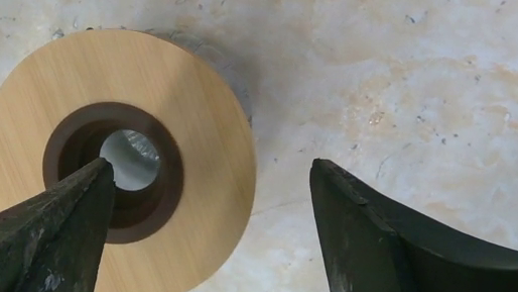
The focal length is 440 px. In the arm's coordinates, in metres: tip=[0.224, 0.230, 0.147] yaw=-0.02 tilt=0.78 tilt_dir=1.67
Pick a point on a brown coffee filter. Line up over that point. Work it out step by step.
Brown coffee filter: pixel (111, 80)
Spot straight below the gripper: (220, 155)
Error right in the image ≈ -0.043 m
Error up in the image ≈ 0.028 m
Image right, in the arm's axes = (cos(yaw), sin(yaw)) = (cos(-0.02), sin(-0.02)) = (1.000, -0.020)
Image up, in the arm's axes = (-sin(yaw), cos(yaw)) = (0.020, 1.000)
Move = error right × image right + error up × image up = -0.043 × (1.000, -0.020) + 0.028 × (0.020, 1.000) = (-0.042, 0.029) m
Goal = tip + move = (0.224, 0.230) + (-0.042, 0.029) = (0.182, 0.259) m
Length of the move = √((-0.042)² + 0.029²) = 0.051 m
Already lined up (within 0.02 m)? 0.051 ≥ 0.02, so no
